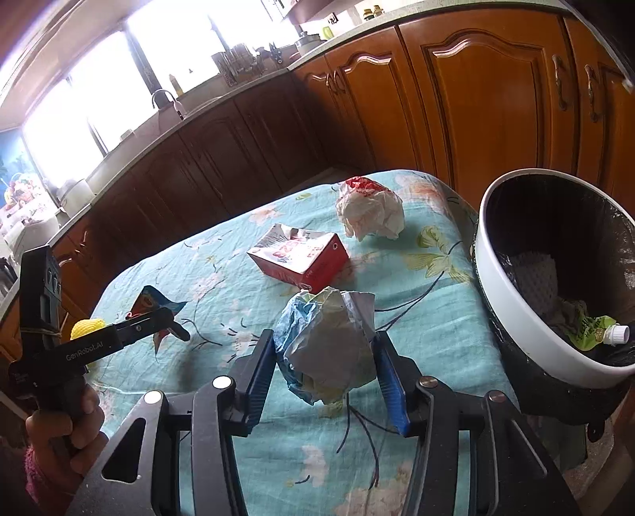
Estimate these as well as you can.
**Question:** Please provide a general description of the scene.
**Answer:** The scene shows a kitchen with wooden cabinets and bright windows, viewed from behind a pair of black gripper jaws. Crumpled wrappers and a small red and white box lie on a light blue cloth, with a lined waste bin standing to the right. A hand at the left holds a second black gripping tool.

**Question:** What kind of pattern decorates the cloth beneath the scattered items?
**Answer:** A floral pattern with branches

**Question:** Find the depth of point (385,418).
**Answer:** about 114 mm

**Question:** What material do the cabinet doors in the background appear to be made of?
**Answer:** The cabinet doors appear to be made of wood.

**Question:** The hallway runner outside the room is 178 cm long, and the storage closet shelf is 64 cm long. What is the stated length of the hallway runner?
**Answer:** The hallway runner is stated to be 178 cm long.

